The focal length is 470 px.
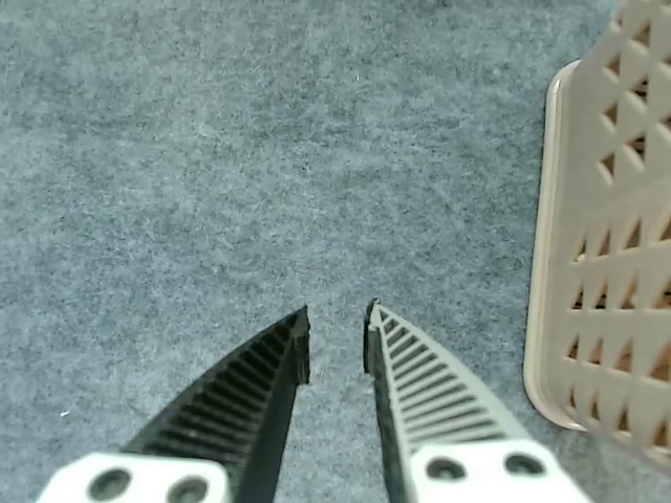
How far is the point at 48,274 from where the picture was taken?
0.198 m

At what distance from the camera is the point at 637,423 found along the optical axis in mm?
109

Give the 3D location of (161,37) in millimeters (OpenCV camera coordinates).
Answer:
(-75, -94, 207)

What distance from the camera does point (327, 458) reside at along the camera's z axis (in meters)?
0.180

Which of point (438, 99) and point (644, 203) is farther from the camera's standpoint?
point (438, 99)

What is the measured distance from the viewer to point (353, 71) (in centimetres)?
19.9

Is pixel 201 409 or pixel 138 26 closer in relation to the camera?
pixel 201 409

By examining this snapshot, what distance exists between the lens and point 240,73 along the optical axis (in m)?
0.203

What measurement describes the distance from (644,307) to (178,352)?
158 millimetres

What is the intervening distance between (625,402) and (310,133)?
0.143 meters

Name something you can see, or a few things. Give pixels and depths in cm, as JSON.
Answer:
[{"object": "basket wall", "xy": [598, 261], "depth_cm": 13.8}]

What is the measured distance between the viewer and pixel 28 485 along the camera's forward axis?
187 mm

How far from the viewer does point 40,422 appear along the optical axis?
0.622 ft

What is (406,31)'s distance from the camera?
0.654 ft

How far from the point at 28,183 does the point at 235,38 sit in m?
0.108

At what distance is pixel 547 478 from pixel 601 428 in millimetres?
70

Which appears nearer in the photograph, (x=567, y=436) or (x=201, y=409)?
(x=201, y=409)

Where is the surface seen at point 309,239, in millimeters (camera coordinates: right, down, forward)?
(-10, -5, 191)
